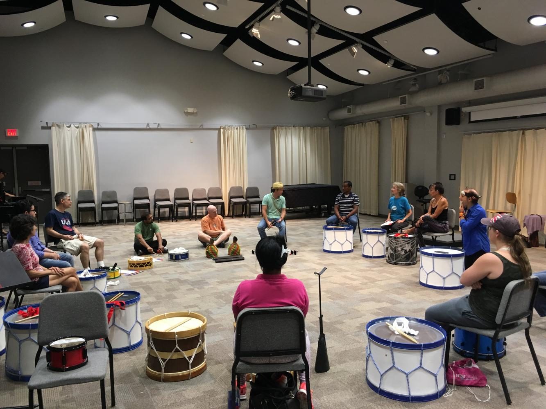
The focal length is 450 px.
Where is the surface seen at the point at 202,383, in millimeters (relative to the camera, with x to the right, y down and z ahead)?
(-477, 1212, 3037)

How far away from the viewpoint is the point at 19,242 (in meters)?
3.90

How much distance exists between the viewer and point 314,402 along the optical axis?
2779 mm

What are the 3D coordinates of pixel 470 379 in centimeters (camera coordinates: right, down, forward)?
(128, 114, 291)

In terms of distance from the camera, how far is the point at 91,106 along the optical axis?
36.2 feet

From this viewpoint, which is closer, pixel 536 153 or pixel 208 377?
pixel 208 377

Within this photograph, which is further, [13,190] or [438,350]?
[13,190]

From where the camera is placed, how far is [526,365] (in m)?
3.22

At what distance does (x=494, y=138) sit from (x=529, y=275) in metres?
6.53

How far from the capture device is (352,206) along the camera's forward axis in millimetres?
7883

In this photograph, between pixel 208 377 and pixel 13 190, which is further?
pixel 13 190

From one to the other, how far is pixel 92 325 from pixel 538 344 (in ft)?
10.9

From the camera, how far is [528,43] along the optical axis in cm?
741

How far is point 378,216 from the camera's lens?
12.0 meters

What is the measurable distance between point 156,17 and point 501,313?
33.4 ft

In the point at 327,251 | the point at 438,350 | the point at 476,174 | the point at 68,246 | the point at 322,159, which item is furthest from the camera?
the point at 322,159

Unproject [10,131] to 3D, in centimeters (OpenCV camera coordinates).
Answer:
(-608, -170, 1039)

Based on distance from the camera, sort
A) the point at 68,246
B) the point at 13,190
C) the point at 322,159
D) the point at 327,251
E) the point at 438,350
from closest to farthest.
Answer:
1. the point at 438,350
2. the point at 68,246
3. the point at 327,251
4. the point at 13,190
5. the point at 322,159

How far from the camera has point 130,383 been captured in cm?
303

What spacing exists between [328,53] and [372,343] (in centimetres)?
835

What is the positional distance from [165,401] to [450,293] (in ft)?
11.4

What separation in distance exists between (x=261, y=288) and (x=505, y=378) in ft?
6.14

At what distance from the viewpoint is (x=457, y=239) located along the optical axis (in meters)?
7.77
